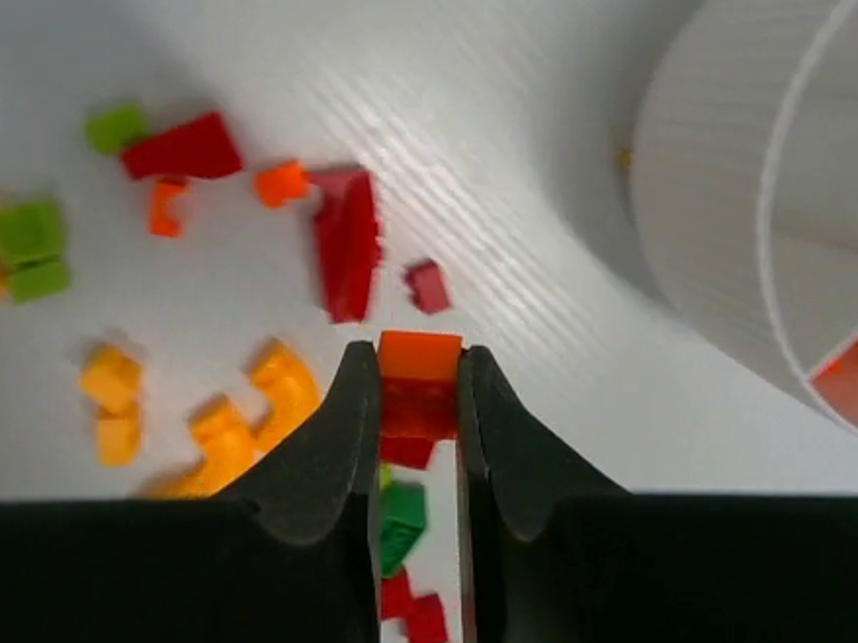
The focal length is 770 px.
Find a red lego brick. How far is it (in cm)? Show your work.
Location: (198, 147)
Edge pixels: (135, 179), (231, 138)
Size in the image = √((231 - 135)² + (179 - 138)²) = 104 px
Actual size ≈ 3.0 cm
Depth = focal length · actual size / size in the image = 770 · 3.0 / 104 = 22.2 cm
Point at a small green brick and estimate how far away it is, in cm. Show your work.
Location: (403, 503)
Edge pixels: (402, 566), (405, 484)
Size in the image = √((405 - 402)² + (566 - 484)²) = 82 px
Actual size ≈ 3.0 cm
Depth = focal length · actual size / size in the image = 770 · 3.0 / 82 = 28.2 cm
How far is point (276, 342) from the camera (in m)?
0.258
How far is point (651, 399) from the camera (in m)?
0.296
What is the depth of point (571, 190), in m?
0.270
